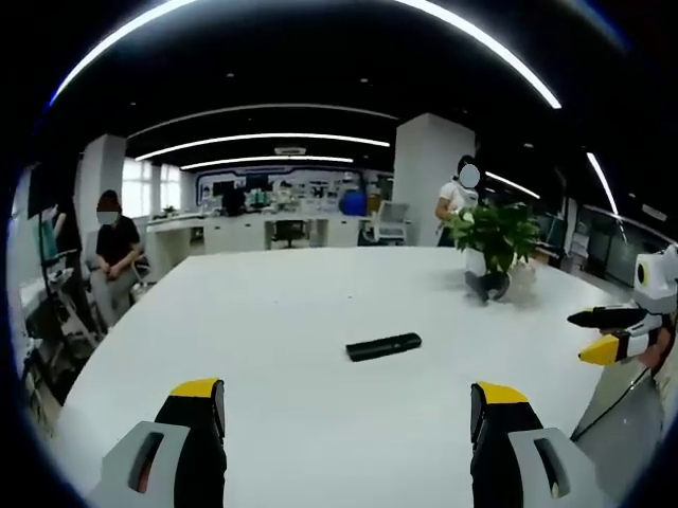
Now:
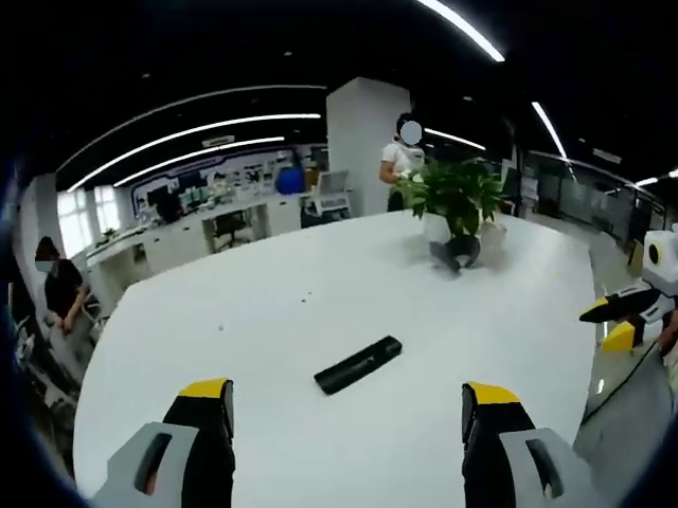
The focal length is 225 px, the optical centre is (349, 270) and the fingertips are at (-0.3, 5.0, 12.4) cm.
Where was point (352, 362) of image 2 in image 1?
[379, 344]
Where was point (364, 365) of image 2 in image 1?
[388, 348]
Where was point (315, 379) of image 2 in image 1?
[346, 348]
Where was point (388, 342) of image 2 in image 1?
[411, 337]
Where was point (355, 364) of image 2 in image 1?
[381, 346]
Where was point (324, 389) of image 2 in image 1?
[352, 358]
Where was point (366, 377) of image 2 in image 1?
[387, 356]
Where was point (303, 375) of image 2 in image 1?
[335, 345]
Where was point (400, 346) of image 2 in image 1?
[420, 342]
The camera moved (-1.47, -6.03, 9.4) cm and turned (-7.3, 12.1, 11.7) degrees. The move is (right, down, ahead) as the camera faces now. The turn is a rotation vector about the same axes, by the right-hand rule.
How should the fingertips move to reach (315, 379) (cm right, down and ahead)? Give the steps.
Same point in image 1: (346, 348)
Lens distortion: too large to triangulate
Depth ~ 29.7 cm
Right of the camera ~ -5.0 cm
Down from the camera ~ 15.8 cm
Offset = (right, down, depth) - fingertips = (-5.0, 15.8, 29.7) - (-0.3, 5.0, 12.4) = (-4.7, 10.8, 17.3) cm
Between the fingers? no
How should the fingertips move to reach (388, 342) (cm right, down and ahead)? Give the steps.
Same point in image 1: (411, 337)
Lens distortion: small
Corrected for the turn = (411, 337) rotated by (7.3, -12.1, -11.7) degrees = (370, 297)
Disparity in y = 297 - 342 = -45 px
Pixels from centre = 297 - 270 = 27 px
Depth = (focal length * move down - pixels from centre * move ahead) / disparity = (225 * (-6.03) - 27 * 9.4) / (-45) = (-1356.75 - 253.8) / (-45) = -1610.55 / (-45) = 35.8 cm
Right of the camera ~ 6.4 cm
Down from the camera ~ 12.0 cm
Offset = (right, down, depth) - fingertips = (6.4, 12.0, 35.8) - (-0.3, 5.0, 12.4) = (6.7, 7.0, 23.4) cm
Between the fingers? no
